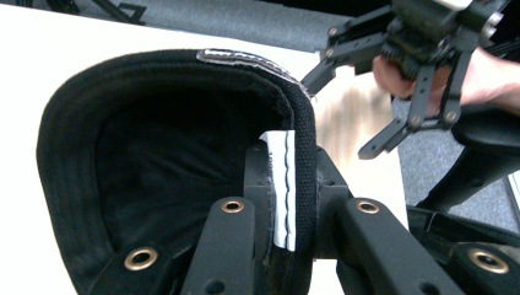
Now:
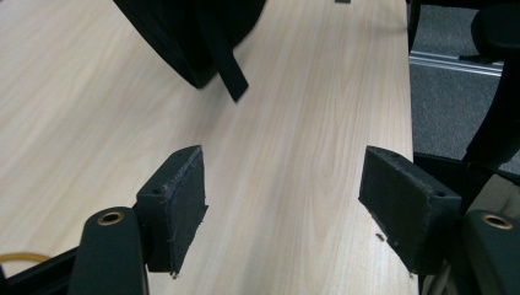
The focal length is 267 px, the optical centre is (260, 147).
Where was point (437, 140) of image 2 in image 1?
hidden
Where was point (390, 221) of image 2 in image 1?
on the gripper
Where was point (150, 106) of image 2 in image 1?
hidden
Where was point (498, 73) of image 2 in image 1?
hidden
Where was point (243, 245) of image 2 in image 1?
out of view
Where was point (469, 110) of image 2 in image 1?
hidden
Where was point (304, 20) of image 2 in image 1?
hidden
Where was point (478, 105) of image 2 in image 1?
hidden
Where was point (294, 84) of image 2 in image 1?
hidden
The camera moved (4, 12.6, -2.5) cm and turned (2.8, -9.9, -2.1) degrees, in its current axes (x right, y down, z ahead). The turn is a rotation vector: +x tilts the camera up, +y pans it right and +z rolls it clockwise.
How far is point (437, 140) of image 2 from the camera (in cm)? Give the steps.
In image 1: hidden, so can't triangulate
Depth ≈ 100.4 cm
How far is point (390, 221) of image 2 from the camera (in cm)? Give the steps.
In image 1: it moves with the camera, so can't triangulate
Depth ≈ 8.5 cm
